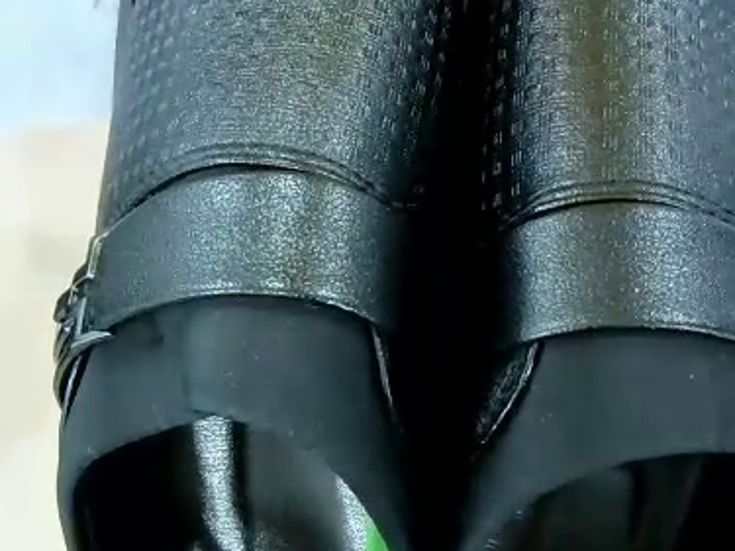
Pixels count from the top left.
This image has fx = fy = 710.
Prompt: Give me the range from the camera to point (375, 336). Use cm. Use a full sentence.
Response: Point (375, 336) appears at a camera distance of 10.5 centimetres.

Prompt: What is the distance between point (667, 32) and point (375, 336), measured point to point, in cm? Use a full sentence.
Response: distance from point (667, 32) to point (375, 336) is roughly 6.9 centimetres

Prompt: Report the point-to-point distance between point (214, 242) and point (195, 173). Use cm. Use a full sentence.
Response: Point (195, 173) lies at a distance from point (214, 242) of about 1.3 centimetres.

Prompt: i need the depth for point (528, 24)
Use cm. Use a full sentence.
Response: The depth of point (528, 24) is 11.6 centimetres.

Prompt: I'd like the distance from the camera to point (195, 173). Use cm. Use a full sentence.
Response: From the lens, point (195, 173) is about 10.9 centimetres away.

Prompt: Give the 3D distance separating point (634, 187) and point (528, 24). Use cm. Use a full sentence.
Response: The real-world distance between point (634, 187) and point (528, 24) is approximately 3.6 centimetres.

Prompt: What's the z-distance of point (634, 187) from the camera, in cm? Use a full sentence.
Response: The distance between the lens and point (634, 187) is 10.1 centimetres.

